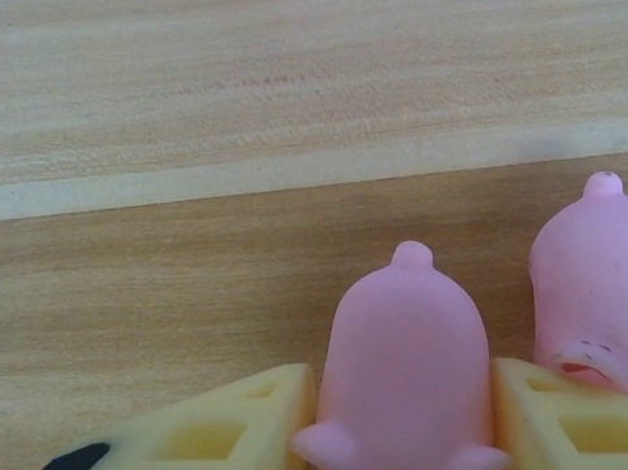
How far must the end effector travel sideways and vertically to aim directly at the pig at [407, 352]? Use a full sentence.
The in-plane displacement between the gripper axis and the pig at [407, 352] amounts to 0.1 cm right and 1.5 cm up.
